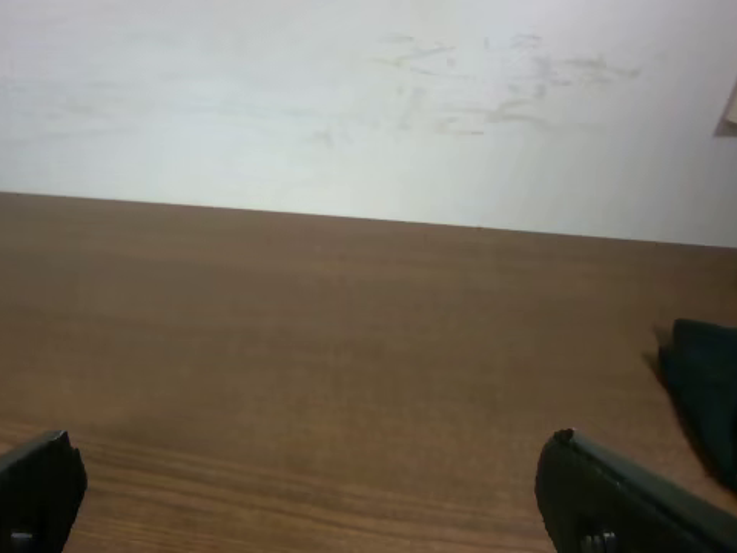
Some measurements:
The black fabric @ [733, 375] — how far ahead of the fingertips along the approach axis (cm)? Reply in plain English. Approximately 20.5 cm.
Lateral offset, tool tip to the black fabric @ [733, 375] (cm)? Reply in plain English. Roughly 28.6 cm right.
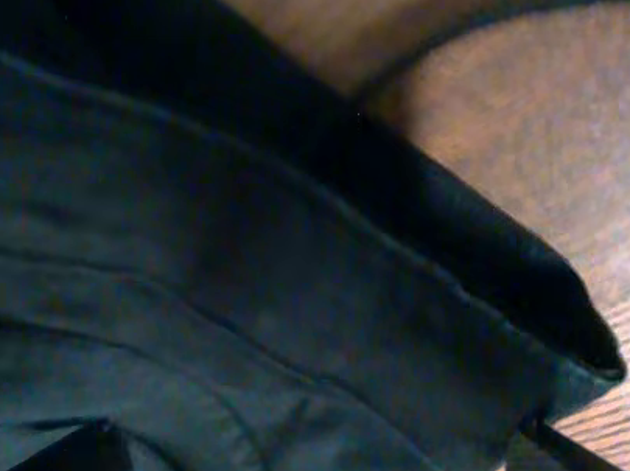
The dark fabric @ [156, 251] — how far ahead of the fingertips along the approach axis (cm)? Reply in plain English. Approximately 5.1 cm.
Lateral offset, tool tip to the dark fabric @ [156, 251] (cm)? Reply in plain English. Roughly 4.2 cm left.
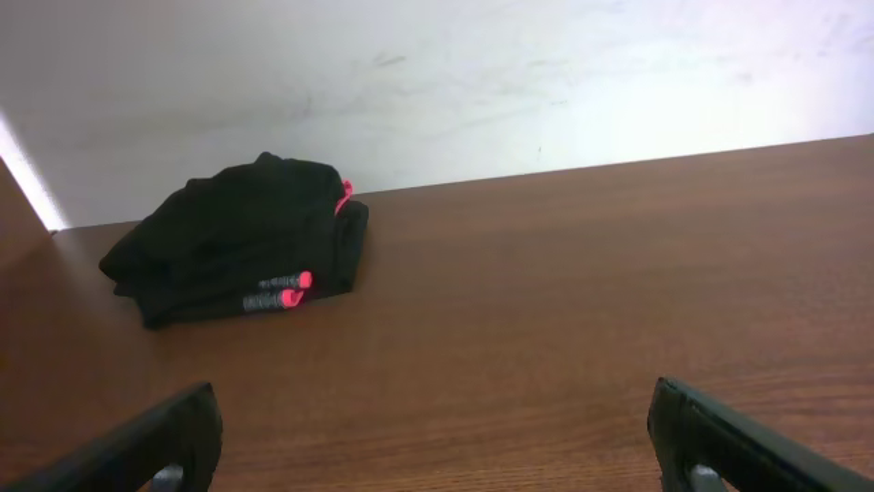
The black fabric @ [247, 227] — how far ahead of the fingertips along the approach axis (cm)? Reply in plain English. Approximately 30.9 cm.
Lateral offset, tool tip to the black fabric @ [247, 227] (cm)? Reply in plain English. Roughly 17.8 cm left.
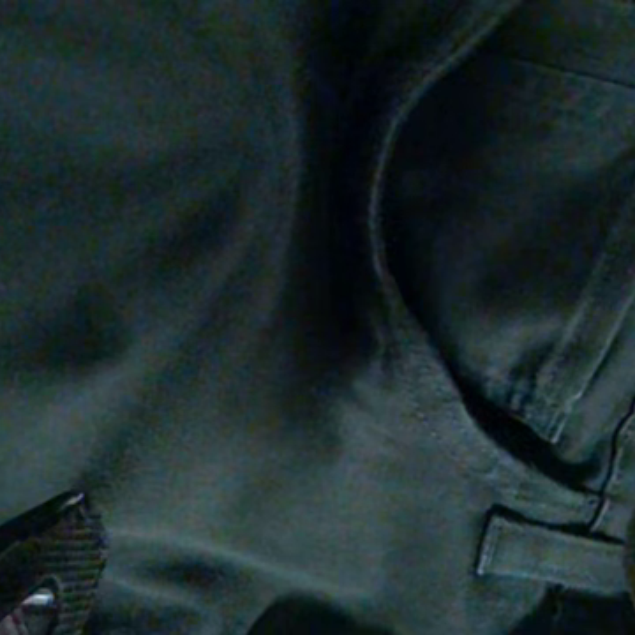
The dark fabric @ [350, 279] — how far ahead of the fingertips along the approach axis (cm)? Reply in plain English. Approximately 5.6 cm.
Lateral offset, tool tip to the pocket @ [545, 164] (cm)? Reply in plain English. Roughly 4.0 cm right.
